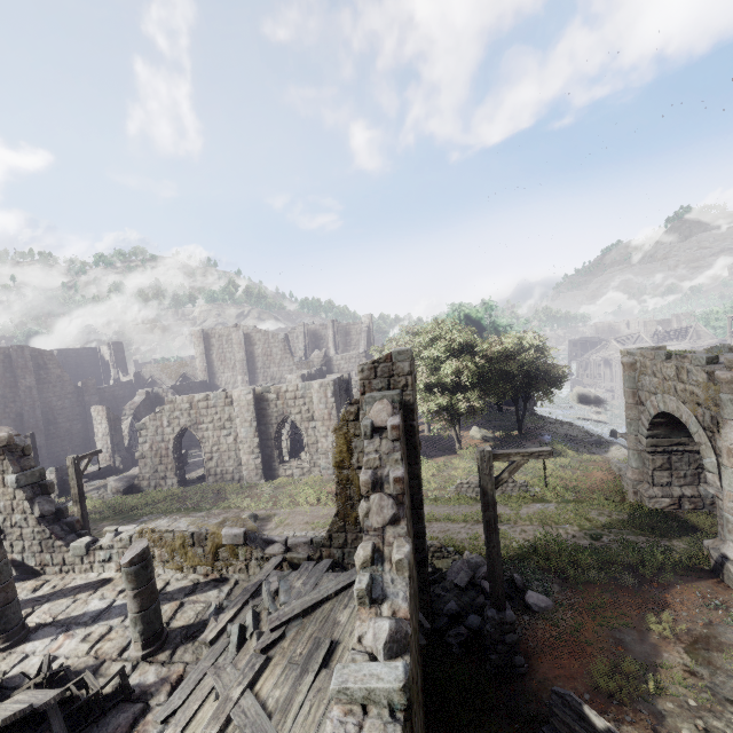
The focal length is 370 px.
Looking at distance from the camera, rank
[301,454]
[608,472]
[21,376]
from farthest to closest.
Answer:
[21,376]
[301,454]
[608,472]

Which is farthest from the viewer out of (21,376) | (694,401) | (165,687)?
(21,376)

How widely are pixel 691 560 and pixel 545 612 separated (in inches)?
199

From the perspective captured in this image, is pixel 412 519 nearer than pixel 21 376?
Yes

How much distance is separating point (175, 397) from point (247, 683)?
20.0 m

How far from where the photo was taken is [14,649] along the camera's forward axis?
8195 millimetres

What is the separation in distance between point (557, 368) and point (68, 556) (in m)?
28.0

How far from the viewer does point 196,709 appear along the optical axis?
6086mm

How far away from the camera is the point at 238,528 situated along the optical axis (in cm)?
1011

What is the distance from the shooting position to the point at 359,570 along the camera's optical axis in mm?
5691

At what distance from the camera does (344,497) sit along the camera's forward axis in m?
9.43

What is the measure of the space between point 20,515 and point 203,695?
9.02 m

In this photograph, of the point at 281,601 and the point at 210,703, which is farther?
the point at 281,601

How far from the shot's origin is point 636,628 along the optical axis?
8.54m

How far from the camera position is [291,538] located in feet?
33.9

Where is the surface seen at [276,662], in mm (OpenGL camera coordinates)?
(-1586, -5222, -6465)

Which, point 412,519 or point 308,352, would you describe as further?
point 308,352

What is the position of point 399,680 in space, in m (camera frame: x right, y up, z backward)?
(0.35, -3.34, -3.89)

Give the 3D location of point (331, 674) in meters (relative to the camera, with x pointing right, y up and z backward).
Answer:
(-0.56, -4.90, -5.84)

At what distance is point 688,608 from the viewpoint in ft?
29.3

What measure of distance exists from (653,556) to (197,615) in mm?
12984

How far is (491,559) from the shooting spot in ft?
26.0

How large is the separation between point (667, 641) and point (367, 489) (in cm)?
775
